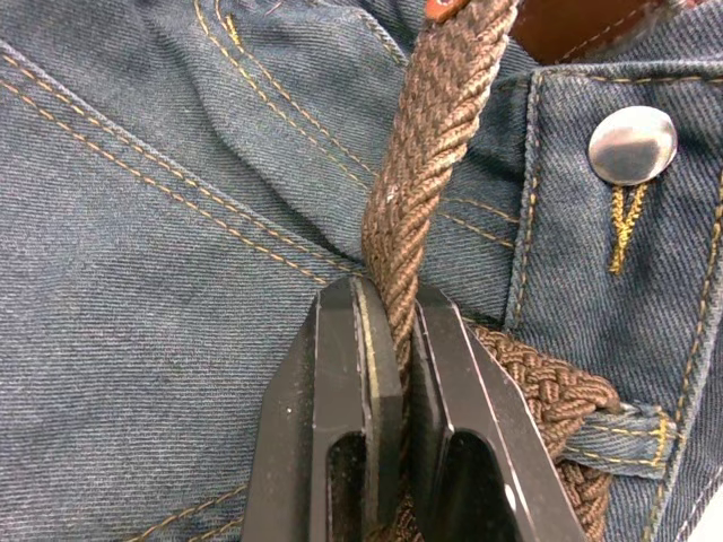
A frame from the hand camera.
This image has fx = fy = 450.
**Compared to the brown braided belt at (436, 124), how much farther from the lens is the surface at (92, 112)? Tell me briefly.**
Around 1.1 inches deeper.

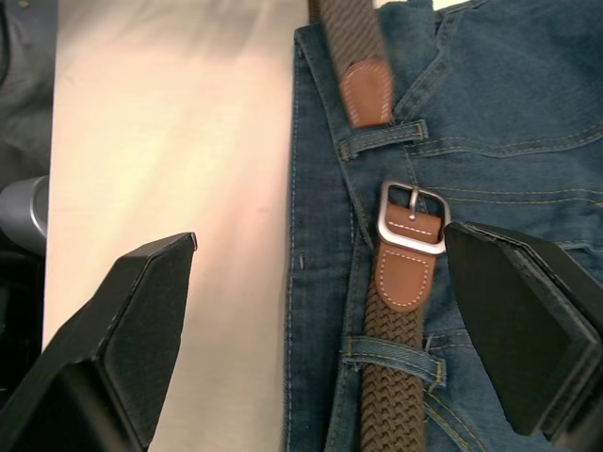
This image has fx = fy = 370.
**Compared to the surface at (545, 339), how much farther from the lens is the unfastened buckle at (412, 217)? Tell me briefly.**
Around 4.5 inches deeper.

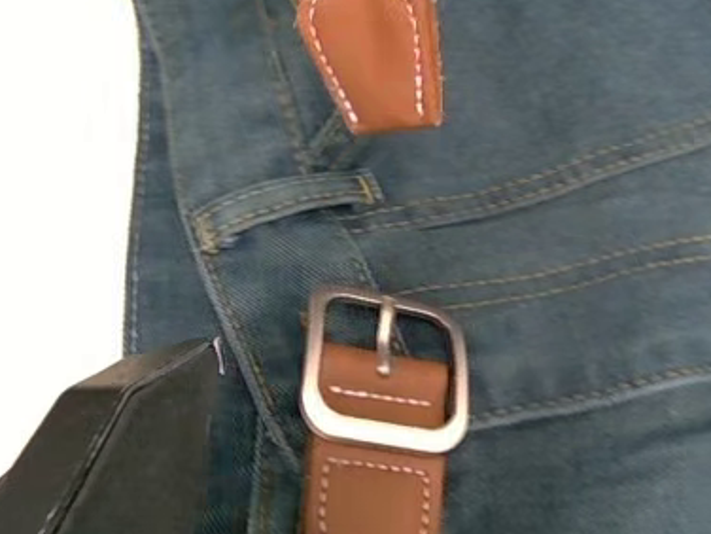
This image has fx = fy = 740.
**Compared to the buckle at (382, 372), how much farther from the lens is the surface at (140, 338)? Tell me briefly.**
Around 1.2 inches deeper.

